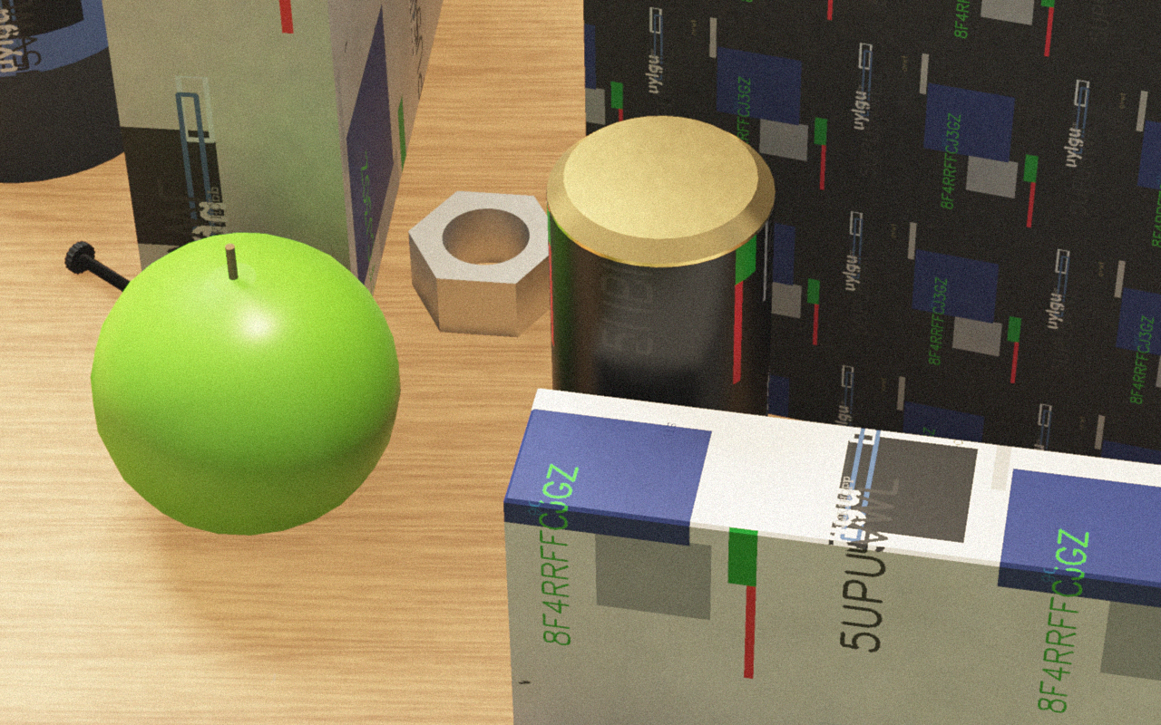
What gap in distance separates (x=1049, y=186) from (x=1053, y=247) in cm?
2.0

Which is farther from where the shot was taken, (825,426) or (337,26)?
(337,26)

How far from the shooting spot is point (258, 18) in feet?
2.638

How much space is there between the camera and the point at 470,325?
0.885m

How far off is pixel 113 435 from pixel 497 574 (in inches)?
4.15

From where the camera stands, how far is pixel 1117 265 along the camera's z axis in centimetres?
79.0

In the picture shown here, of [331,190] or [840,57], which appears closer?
[840,57]

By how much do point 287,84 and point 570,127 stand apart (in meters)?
0.157

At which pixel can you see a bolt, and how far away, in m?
[86, 261], 0.905 m

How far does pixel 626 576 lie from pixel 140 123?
203 millimetres

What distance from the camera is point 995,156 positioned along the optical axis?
0.779 meters

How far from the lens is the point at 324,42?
0.807 meters

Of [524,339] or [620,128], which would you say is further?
[524,339]

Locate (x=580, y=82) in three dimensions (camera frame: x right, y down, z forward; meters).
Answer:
(0.000, -0.087, 0.973)

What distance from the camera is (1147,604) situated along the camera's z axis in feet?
2.273

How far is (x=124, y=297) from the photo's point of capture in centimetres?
80.7

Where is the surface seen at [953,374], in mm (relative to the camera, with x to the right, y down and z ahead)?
(99, 3, 830)

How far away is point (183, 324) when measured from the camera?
0.787 m
